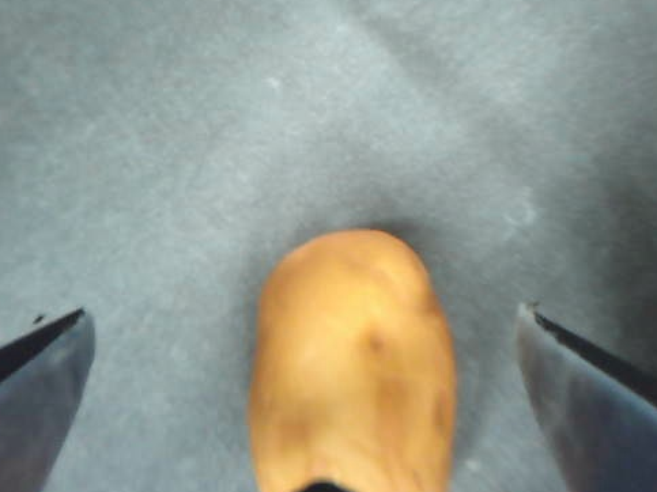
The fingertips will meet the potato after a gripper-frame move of 10 millimetres right, 37 millimetres down and 16 millimetres forward.
